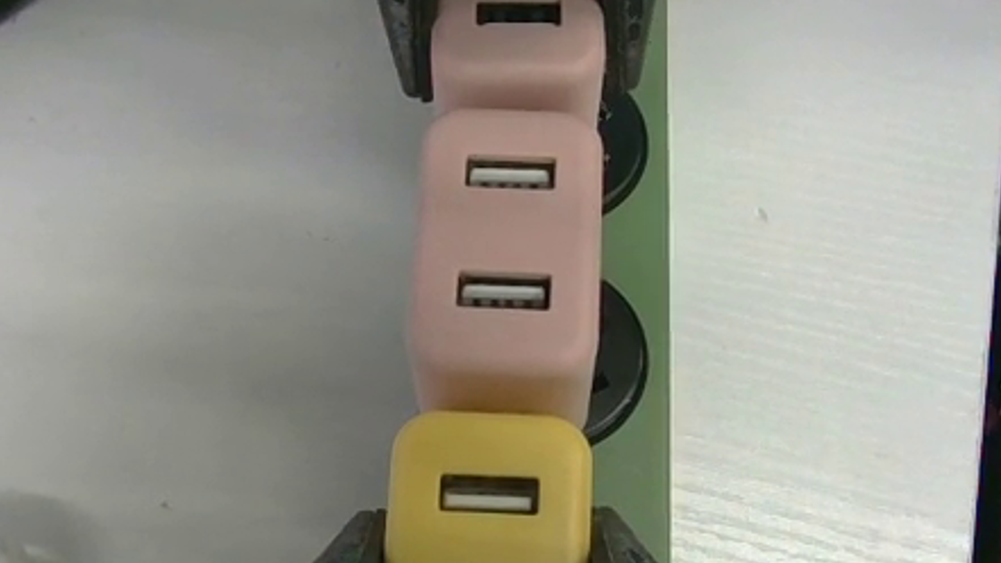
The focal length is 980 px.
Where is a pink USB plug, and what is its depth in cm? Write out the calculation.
Location: (502, 334)
Edge pixels: (417, 256), (600, 271)
Apparent span = √((600 − 417)² + (271 − 256)²) = 184 px
Real span ≈ 2.4 cm
Depth = focal length × real span / apparent span = 980 × 2.4 / 184 = 12.8 cm
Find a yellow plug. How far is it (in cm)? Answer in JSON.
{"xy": [489, 516], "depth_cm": 12.1}
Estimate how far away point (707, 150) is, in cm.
22.5
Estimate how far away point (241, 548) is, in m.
0.20
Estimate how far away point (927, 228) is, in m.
0.22
